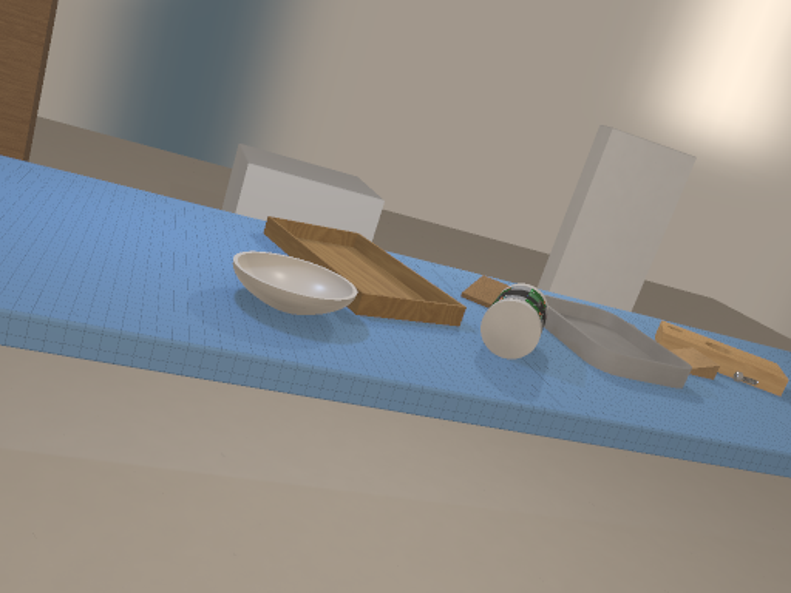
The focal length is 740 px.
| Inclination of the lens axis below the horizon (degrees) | 15° |
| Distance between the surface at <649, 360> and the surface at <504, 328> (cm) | 22.1 cm |
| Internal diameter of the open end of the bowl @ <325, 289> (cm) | 12.2 cm |
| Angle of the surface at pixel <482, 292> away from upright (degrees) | 78° |
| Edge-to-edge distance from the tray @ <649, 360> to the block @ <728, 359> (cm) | 6.3 cm |
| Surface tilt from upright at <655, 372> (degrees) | 1° |
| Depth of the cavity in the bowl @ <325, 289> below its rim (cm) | 3.1 cm |
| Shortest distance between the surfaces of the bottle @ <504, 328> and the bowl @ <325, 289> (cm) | 15.1 cm |
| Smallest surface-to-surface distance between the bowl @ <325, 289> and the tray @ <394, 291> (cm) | 1.8 cm |
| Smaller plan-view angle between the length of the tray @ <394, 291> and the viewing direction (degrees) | 37° |
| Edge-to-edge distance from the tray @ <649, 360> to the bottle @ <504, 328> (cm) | 3.9 cm |
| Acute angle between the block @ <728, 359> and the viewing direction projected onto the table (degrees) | 76° |
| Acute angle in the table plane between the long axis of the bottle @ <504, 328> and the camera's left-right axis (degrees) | 74° |
